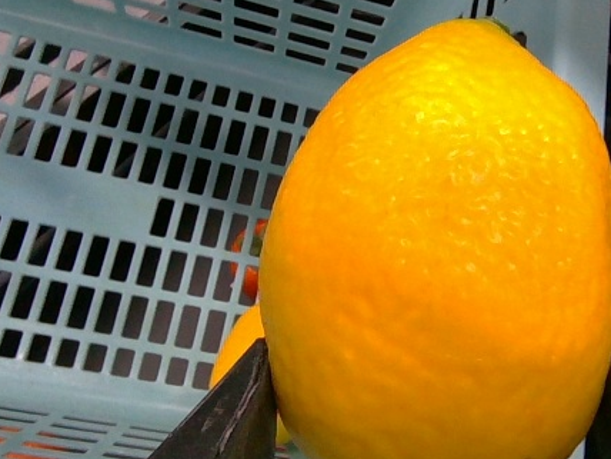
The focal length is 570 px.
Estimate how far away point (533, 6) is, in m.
0.190
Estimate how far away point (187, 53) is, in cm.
32.1
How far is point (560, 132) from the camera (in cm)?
8.1
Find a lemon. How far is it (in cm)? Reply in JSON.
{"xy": [441, 270], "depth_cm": 7.1}
